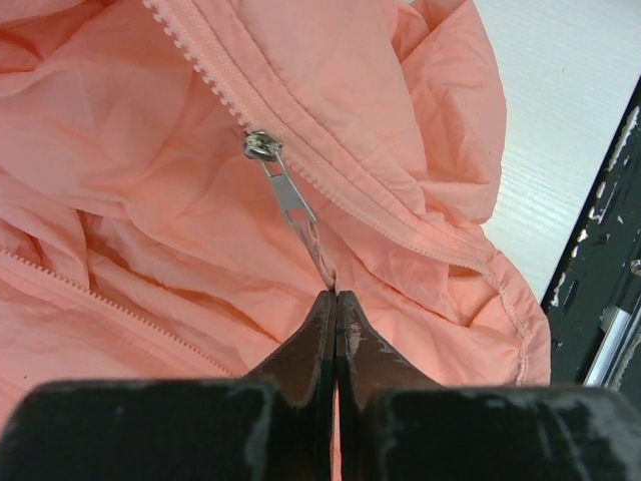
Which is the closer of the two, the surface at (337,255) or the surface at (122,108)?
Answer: Going with the surface at (122,108).
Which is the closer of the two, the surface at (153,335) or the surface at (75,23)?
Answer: Going with the surface at (75,23).
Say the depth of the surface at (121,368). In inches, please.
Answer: I'd say 9.5 inches.
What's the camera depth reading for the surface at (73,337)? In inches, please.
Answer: Maybe 9.4 inches.
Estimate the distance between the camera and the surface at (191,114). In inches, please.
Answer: The surface at (191,114) sits about 9.7 inches away.
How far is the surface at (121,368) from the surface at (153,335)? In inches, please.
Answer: 1.0 inches or so.
